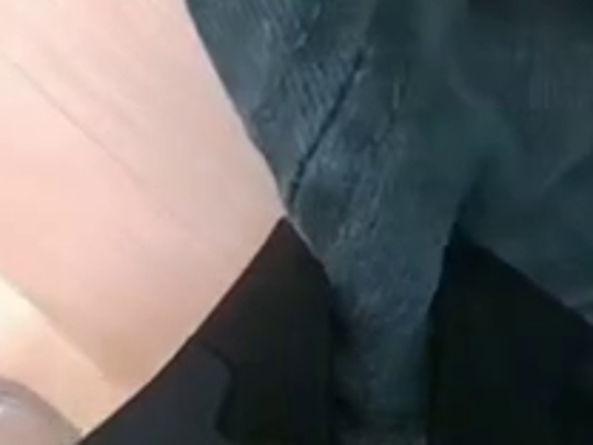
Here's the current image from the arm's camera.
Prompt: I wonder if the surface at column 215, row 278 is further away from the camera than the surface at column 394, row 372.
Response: yes

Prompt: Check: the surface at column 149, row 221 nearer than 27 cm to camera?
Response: yes

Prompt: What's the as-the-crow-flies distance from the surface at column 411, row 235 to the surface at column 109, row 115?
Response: 10.7 cm

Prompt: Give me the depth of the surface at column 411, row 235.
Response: 9.5 cm

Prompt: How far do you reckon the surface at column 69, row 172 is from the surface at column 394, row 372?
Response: 12.2 cm

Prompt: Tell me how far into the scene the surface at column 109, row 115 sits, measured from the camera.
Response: 18.7 cm

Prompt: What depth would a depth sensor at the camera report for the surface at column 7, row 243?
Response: 21.1 cm

